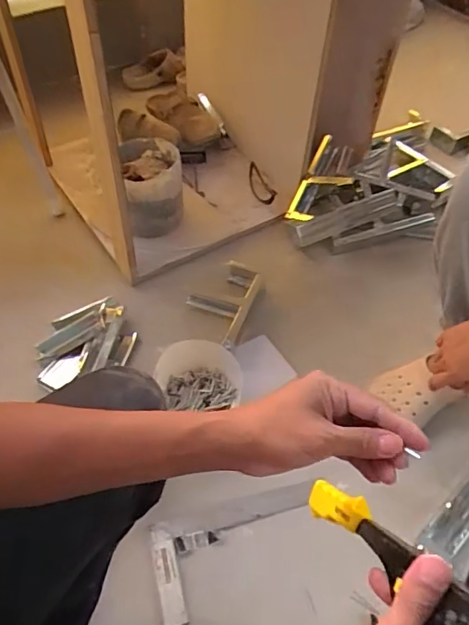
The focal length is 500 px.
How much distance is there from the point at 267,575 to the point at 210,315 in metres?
0.485

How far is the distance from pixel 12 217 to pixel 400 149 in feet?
3.150

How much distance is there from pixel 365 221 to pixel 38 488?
906 millimetres

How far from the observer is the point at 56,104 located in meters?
1.387

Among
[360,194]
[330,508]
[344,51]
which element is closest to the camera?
[330,508]

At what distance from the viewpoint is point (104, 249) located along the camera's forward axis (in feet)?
3.659

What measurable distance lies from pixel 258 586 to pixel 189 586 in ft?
0.329

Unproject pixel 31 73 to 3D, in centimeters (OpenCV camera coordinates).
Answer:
(-54.2, -63.8, 132.8)

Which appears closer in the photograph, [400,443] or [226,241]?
[400,443]

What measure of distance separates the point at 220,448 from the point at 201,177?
38.21 inches

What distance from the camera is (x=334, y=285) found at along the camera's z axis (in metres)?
1.110

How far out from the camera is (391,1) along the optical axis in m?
0.957

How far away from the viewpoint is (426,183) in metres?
1.222

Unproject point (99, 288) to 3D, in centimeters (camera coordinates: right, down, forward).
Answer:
(-28.7, -5.0, 105.3)

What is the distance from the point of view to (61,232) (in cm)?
115.9

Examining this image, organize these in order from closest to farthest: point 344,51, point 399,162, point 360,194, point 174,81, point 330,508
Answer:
1. point 330,508
2. point 344,51
3. point 360,194
4. point 399,162
5. point 174,81

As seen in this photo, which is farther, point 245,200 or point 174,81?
point 174,81

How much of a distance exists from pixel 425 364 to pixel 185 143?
2.606 ft

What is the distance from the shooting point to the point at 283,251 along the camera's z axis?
3.687ft

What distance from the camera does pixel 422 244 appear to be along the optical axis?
114.5 cm

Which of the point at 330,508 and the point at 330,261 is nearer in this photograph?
the point at 330,508

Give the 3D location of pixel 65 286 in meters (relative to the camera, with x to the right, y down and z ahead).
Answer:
(-0.370, -0.057, 1.089)

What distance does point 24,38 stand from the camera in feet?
3.989
